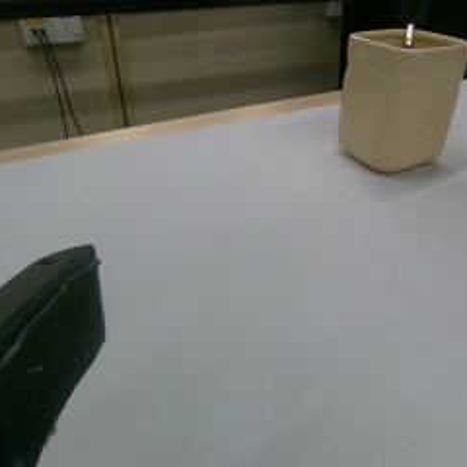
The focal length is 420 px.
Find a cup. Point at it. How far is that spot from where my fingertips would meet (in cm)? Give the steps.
Where the fingertips would meet: at (289, 261), depth ≈ 11.4 cm
Cup: at (399, 90), depth ≈ 33.7 cm
Forward = object depth − fingertip depth = 33.7 − 11.4 = 22.3 cm
Right of the fingertips ≈ 10.8 cm
Down from the fingertips ≈ -12.3 cm
Total distance = √(forward² + right² + down²) = √(22.3² + 10.8² + (-12.3)²) = 27.7 cm
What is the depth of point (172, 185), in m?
0.367
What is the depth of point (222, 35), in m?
1.578
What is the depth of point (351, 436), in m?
0.183
